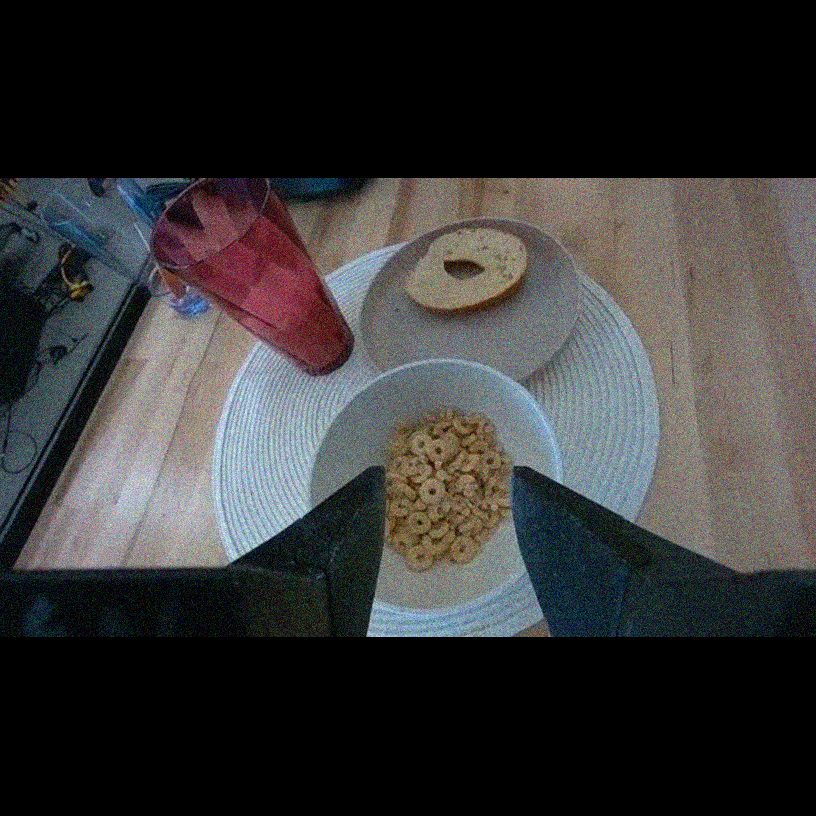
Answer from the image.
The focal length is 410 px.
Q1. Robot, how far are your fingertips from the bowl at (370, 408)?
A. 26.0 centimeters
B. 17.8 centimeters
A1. B. 17.8 centimeters

